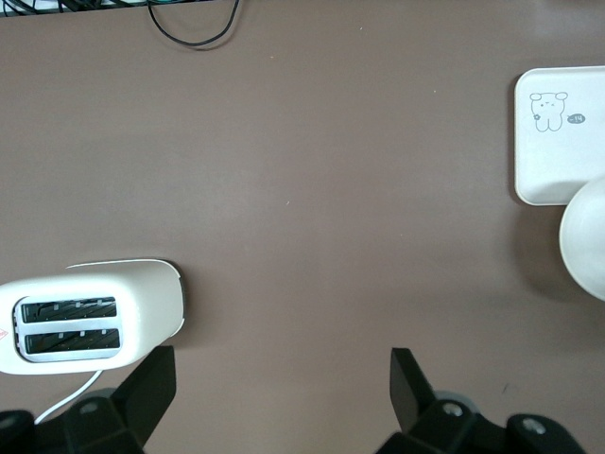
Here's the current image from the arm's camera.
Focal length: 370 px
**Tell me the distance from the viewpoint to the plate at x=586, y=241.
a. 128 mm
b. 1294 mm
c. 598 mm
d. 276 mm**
c

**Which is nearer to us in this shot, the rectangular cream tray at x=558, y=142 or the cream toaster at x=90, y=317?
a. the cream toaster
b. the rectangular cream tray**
a

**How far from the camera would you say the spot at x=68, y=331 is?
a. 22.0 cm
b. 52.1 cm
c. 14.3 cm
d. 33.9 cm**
b

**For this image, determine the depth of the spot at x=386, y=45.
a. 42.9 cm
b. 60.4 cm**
b

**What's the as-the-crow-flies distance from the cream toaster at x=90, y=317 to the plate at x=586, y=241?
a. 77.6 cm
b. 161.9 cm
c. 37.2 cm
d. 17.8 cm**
a

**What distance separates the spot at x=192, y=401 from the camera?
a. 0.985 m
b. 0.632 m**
b

